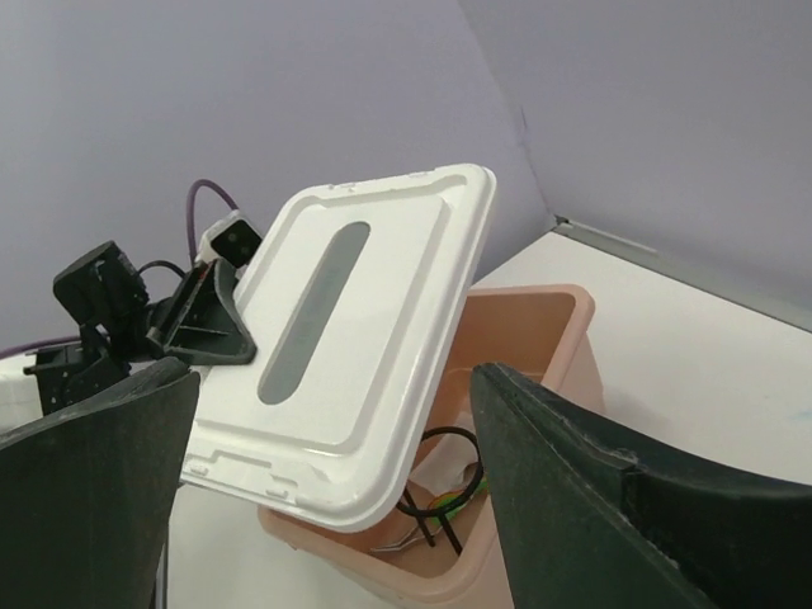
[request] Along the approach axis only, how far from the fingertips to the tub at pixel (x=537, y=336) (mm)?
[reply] 240 millimetres.
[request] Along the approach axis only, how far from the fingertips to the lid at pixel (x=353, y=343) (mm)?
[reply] 124 millimetres.
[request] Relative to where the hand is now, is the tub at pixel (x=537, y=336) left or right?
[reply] Right.
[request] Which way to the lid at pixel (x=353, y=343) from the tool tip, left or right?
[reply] Right.
